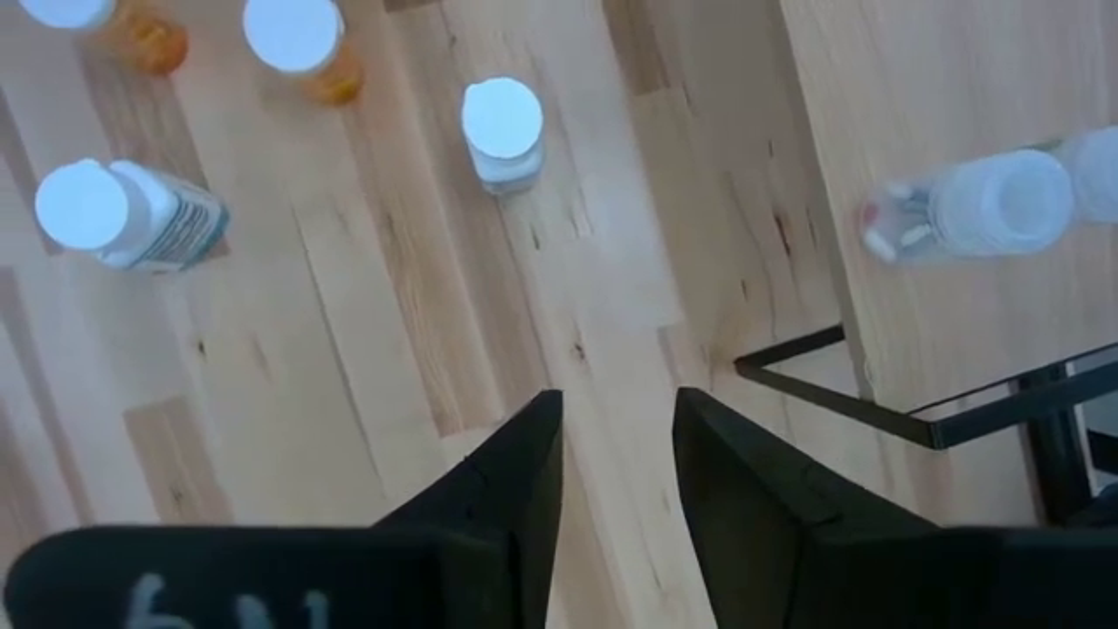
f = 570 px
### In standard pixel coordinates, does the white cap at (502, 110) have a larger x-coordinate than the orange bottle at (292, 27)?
yes

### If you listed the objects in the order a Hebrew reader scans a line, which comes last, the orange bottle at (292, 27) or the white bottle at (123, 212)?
the white bottle

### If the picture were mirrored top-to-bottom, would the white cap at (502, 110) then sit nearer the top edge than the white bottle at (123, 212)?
no

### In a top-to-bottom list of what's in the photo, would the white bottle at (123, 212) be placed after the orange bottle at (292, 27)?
yes

